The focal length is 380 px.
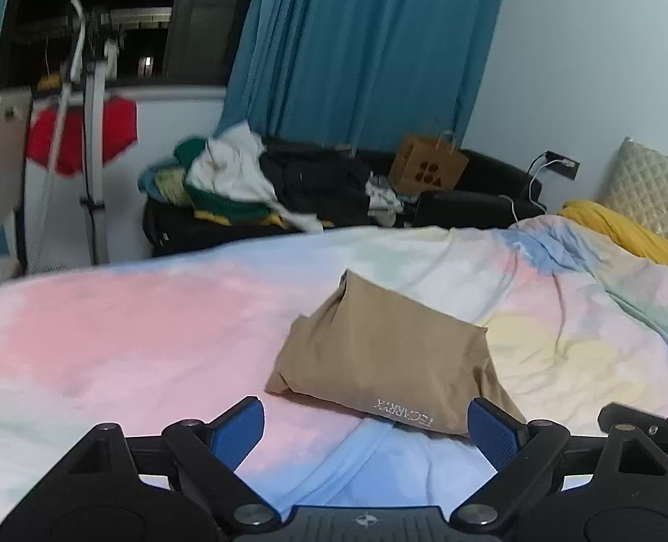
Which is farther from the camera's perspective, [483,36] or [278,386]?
[483,36]

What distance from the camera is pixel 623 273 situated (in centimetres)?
81.0

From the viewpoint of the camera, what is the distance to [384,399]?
0.36 meters

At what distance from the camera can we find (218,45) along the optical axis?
1.44m

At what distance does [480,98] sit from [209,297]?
1.95 m

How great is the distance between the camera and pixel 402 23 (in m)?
1.53

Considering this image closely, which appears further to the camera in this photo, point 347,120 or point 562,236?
point 347,120

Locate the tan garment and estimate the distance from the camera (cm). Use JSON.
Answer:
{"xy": [389, 351], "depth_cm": 40.9}

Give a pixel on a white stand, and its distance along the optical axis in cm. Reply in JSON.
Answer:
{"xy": [91, 124], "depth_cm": 80.6}

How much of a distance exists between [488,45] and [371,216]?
1342 millimetres

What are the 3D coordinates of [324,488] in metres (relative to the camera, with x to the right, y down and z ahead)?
(-0.011, 0.182, 0.287)

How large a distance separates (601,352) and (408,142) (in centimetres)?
138.0

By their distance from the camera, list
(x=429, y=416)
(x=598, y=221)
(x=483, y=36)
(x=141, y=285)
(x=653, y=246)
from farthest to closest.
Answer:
(x=483, y=36)
(x=598, y=221)
(x=653, y=246)
(x=141, y=285)
(x=429, y=416)

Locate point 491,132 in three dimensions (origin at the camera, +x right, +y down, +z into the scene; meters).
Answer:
(0.814, -0.758, 1.839)

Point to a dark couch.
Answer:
[481, 185]

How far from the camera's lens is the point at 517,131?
1693 mm

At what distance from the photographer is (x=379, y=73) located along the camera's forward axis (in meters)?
1.62

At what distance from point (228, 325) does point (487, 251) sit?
1.989ft

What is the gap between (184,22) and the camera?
1310mm

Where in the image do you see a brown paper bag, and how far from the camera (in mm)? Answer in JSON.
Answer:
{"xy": [426, 167], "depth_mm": 1707}

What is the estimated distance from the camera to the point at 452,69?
69.59 inches

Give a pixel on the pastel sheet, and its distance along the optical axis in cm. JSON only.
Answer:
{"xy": [106, 333], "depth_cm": 39.8}
